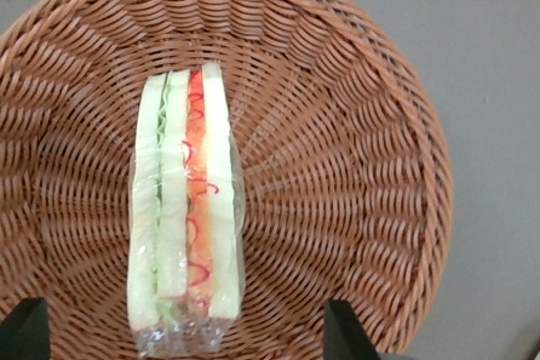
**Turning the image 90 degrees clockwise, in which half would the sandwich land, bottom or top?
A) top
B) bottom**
A) top

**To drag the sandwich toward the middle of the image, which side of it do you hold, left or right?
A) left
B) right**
B) right

